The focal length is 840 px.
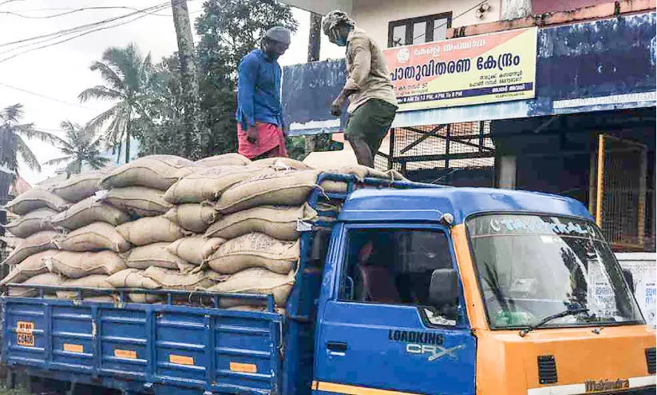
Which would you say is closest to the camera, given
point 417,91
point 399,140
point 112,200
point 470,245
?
point 470,245

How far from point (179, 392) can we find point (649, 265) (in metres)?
6.35

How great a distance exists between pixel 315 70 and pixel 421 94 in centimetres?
217

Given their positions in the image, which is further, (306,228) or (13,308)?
(13,308)

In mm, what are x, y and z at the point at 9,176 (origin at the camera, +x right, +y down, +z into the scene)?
(-7901, -523, 20906)

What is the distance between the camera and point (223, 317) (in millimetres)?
5492

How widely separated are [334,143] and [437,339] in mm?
15644

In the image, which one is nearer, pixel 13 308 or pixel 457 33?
pixel 13 308

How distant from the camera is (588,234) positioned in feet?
17.3

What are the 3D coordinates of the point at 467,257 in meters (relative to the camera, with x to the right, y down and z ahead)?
(0.76, 0.33, 4.62)

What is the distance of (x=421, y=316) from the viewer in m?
4.70

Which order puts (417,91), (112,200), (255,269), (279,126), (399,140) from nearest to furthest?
1. (255,269)
2. (112,200)
3. (279,126)
4. (417,91)
5. (399,140)

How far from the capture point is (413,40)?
16.8m

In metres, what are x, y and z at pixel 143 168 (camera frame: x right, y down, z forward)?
(-1.43, -0.22, 6.50)

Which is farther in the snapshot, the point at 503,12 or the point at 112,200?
the point at 503,12

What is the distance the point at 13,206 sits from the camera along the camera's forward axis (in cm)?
772

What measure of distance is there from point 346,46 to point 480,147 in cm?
750

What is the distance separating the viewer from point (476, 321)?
14.6 ft

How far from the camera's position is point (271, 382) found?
5.20 metres

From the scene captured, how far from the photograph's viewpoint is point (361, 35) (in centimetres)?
700

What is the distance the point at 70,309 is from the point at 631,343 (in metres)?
4.21

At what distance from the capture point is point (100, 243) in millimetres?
6648

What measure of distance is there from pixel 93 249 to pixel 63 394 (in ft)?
4.15
